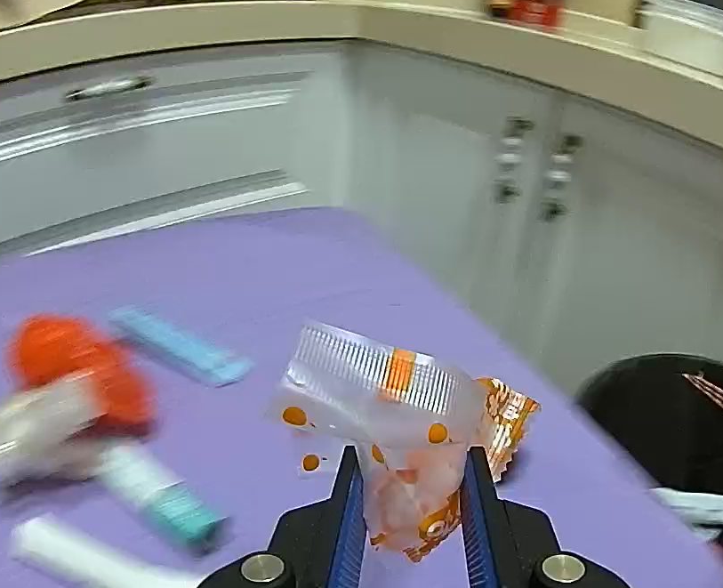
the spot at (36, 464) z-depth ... 200 mm.
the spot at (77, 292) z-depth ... 355 mm.
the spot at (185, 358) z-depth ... 290 mm.
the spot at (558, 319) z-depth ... 704 mm.
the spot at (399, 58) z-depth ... 791 mm.
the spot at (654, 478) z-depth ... 470 mm.
